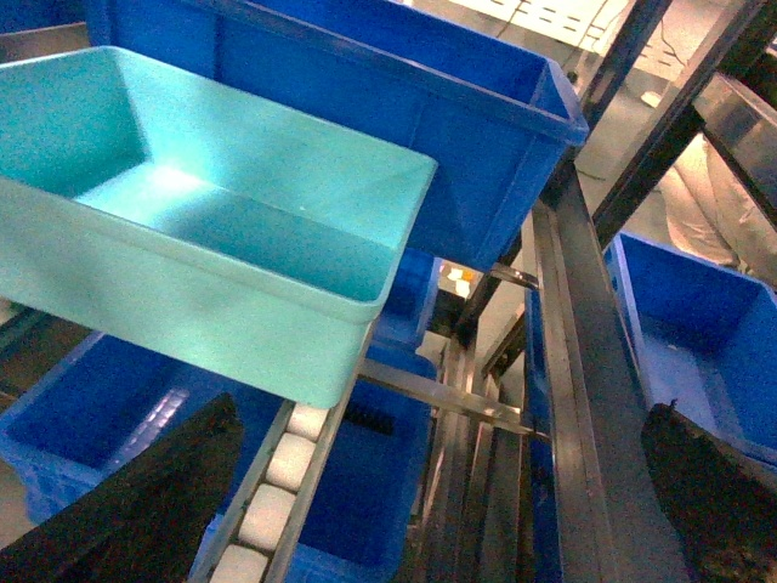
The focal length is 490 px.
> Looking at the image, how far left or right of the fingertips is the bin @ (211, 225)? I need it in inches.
Left 7.4 in
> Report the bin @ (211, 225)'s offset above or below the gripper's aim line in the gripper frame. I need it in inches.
Down 3.7 in
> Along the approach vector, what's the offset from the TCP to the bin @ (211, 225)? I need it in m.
0.346 m
